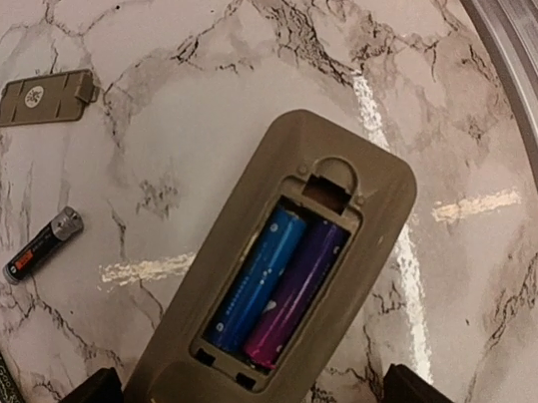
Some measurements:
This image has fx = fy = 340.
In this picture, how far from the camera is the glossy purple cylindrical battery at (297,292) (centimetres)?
8.7 cm
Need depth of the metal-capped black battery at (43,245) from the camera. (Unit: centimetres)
11.0 cm
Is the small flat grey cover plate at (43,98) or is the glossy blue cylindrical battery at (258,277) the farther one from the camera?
the small flat grey cover plate
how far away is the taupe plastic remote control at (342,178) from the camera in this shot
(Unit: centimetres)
9.0 cm
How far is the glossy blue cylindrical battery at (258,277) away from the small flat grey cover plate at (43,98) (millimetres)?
124 mm
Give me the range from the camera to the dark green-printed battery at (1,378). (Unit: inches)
4.2 in
